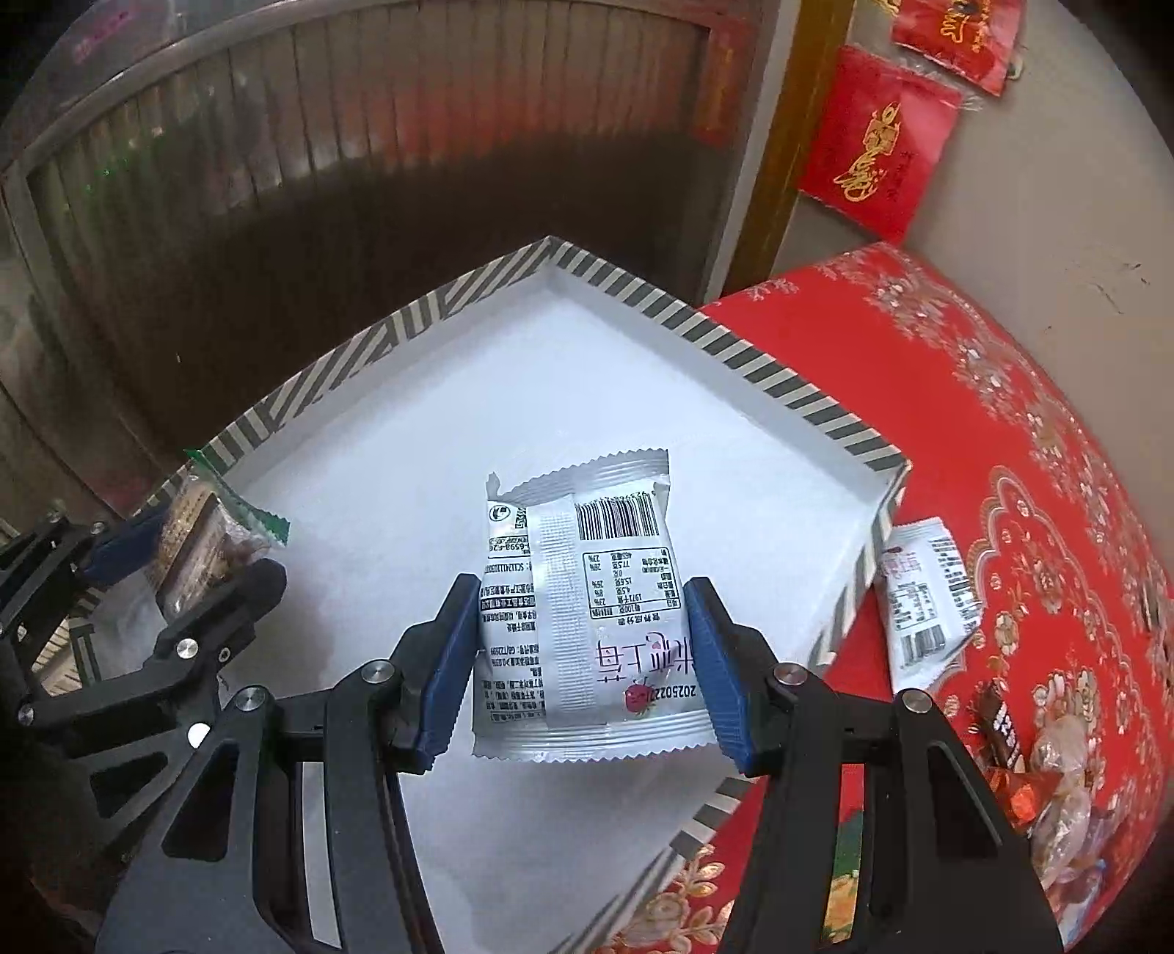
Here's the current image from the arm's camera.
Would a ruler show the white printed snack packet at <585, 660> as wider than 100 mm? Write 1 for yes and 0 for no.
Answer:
0
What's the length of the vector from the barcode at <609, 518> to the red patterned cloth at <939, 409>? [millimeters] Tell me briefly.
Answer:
Straight line: 286 mm.
